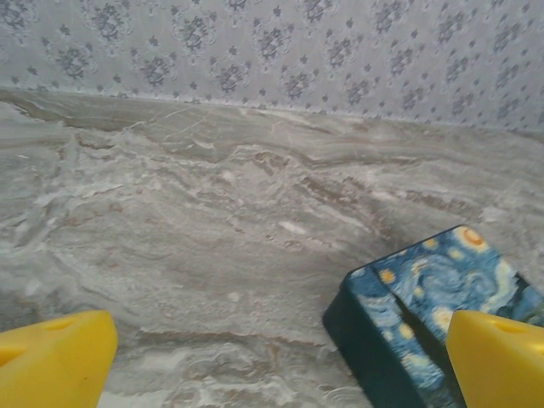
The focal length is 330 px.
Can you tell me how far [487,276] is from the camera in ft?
1.002

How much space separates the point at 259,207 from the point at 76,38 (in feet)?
1.167

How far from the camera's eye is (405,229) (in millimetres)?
429

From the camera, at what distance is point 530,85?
648mm

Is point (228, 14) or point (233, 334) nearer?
point (233, 334)

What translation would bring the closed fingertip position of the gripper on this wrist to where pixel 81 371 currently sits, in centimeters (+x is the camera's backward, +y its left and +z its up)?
(1.4, 4.8, -0.6)

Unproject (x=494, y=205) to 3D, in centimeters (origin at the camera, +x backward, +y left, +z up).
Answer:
(-50.5, -34.3, -0.2)

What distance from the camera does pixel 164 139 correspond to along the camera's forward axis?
45.5cm

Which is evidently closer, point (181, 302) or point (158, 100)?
point (181, 302)

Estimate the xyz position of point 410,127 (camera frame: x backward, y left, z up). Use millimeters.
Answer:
(-618, -261, 142)

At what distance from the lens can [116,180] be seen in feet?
1.271

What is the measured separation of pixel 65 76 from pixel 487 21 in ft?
2.204

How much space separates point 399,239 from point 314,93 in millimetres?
304

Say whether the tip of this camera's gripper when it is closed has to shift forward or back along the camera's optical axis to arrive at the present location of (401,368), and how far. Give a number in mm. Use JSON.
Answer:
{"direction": "forward", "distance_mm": 140}

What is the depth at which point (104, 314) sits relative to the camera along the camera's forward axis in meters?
0.090

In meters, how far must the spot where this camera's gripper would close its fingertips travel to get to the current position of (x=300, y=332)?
0.235

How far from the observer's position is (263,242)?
0.371 meters

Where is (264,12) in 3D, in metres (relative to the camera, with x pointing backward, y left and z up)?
(-0.477, 0.008, 0.276)

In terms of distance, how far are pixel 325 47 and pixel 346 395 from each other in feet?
1.576

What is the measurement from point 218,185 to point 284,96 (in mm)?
249

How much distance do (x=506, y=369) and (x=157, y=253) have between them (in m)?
0.311

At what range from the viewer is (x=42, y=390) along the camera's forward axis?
0.221 ft

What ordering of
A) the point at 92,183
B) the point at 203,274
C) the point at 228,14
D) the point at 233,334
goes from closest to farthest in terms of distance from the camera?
1. the point at 233,334
2. the point at 203,274
3. the point at 92,183
4. the point at 228,14

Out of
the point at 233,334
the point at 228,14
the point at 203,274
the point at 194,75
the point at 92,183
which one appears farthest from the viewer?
the point at 194,75

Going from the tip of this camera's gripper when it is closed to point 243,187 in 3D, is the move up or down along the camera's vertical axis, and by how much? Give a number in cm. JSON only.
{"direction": "up", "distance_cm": 5.6}

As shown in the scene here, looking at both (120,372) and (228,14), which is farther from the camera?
(228,14)

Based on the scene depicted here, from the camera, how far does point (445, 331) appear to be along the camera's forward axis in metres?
0.258
